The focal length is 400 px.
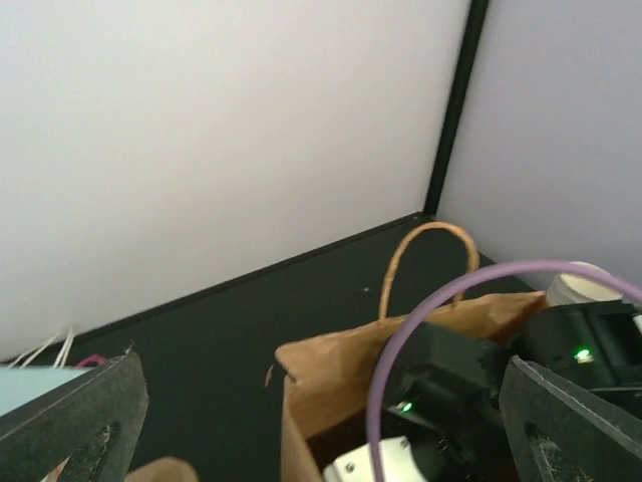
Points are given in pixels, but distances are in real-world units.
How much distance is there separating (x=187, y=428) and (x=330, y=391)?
1.086ft

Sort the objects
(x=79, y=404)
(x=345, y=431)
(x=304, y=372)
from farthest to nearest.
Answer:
1. (x=345, y=431)
2. (x=304, y=372)
3. (x=79, y=404)

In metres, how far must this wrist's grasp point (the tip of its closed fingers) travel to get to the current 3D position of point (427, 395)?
0.193

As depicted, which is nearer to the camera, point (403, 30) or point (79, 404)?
point (79, 404)

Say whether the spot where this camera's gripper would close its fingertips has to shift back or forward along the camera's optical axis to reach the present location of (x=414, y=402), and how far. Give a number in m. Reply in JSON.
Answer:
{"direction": "forward", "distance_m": 0.170}

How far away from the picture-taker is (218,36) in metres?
0.563

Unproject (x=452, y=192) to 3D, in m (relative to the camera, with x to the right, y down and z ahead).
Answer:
(0.336, -0.132, 1.013)

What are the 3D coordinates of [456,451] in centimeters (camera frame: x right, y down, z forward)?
(10.2, 15.7, 29.6)

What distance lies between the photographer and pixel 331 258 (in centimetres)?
87.9

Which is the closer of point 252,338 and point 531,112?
point 252,338

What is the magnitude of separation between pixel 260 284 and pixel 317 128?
32.9 cm

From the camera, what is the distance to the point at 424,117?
89.1cm

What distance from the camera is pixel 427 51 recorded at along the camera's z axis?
2.595 ft

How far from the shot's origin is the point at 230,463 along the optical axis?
1.737 ft

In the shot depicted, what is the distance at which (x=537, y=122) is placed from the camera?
0.770m

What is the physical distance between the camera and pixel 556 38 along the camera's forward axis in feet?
2.278

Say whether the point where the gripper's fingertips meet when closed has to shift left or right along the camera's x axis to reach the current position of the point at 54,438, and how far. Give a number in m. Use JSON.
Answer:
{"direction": "left", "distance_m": 0.045}

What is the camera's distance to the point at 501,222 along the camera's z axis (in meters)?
0.913

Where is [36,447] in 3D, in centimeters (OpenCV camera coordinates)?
(-4.5, 3.2, 6.1)

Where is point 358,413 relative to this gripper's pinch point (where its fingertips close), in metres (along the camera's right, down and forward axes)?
(0.036, 0.137, 0.299)

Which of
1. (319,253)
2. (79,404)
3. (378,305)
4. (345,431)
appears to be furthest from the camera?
(319,253)

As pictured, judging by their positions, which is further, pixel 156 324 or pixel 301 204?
pixel 301 204

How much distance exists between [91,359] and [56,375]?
0.051 metres

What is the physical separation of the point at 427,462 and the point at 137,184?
0.550 m

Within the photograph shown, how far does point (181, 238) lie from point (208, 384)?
0.848 ft

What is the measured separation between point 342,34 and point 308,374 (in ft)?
1.907

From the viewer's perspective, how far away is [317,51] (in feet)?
2.166
